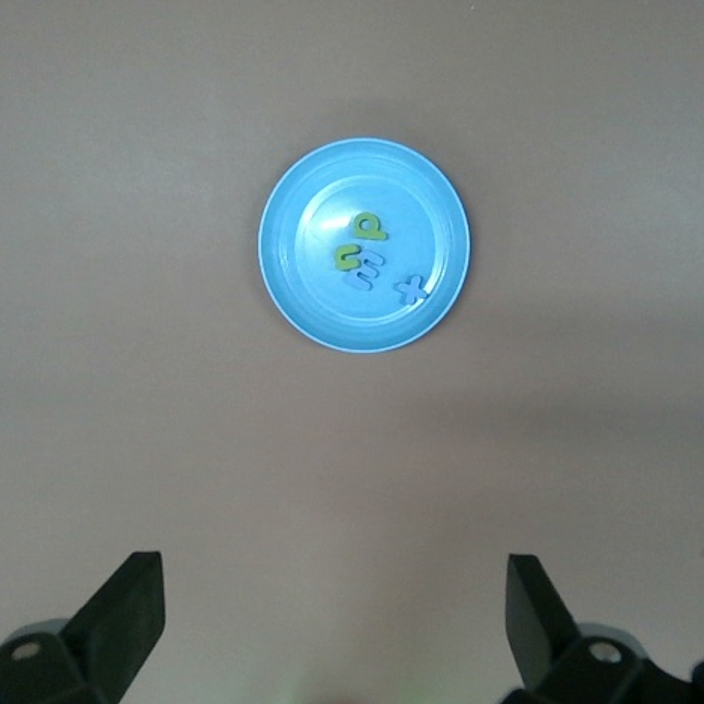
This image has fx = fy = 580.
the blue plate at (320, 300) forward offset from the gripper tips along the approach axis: 16.7 in
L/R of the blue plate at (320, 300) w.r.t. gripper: left
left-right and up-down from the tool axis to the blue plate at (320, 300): 1.6 in to the left, 3.6 in up
